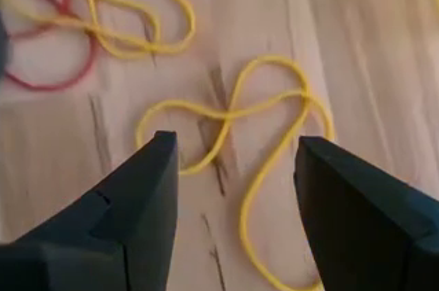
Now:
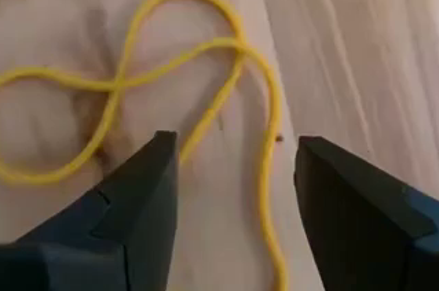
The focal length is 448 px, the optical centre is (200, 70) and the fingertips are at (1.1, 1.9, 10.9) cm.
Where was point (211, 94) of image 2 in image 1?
[287, 126]
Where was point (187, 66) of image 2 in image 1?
[273, 107]
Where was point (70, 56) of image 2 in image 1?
[199, 96]
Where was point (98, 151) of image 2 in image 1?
[214, 160]
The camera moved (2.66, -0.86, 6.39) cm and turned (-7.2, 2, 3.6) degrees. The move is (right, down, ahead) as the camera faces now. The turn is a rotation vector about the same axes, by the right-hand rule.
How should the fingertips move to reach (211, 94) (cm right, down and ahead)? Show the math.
In image 1: (287, 126)
Lens distortion: small
Without the rotation = (287, 126) rotated by (7.2, -2, -3.6) degrees = (272, 64)
Parallax in x = 272 − 211 = 61 px
Pixels from centre = 272 − 200 = 72 px
Depth = (focal length × move right − pixels from centre × move ahead) / parallax = (448 × 2.66 − 72 × 6.39) / 61 = (1191.68 − 460.08) / 61 = 731.6 / 61 = 12.0 cm
Right of the camera = (x − centre x) × depth / focal length = (211 − 200) × 12.0 / 448 = 0.3 cm
Down from the camera = (y − centre y) × depth / focal length = (94 − 70) × 12.0 / 448 = 0.6 cm
Offset = (right, down, depth) − fingertips = (0.3, 0.6, 12.0) − (1.1, 1.9, 10.9) = (-0.8, -1.3, 1.1) cm
Between the fingers? maybe
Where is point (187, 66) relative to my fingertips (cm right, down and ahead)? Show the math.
In image 1: (273, 107)
Lens distortion: small
Without the rotation = (273, 107) rotated by (7.2, -2, -3.6) degrees = (257, 46)
Parallax in x = 257 − 187 = 70 px
Pixels from centre = 257 − 200 = 57 px
Depth = (focal length × move right − pixels from centre × move ahead) / parallax = (448 × 2.66 − 57 × 6.39) / 70 = (1191.68 − 364.23) / 70 = 827.45 / 70 = 11.8 cm
Right of the camera = (x − centre x) × depth / focal length = (187 − 200) × 11.8 / 448 = -0.3 cm
Down from the camera = (y − centre y) × depth / focal length = (66 − 70) × 11.8 / 448 = -0.1 cm
Offset = (right, down, depth) − fingertips = (-0.3, -0.1, 11.8) − (1.1, 1.9, 10.9) = (-1.4, -2.0, 0.9) cm
Between the fingers? no
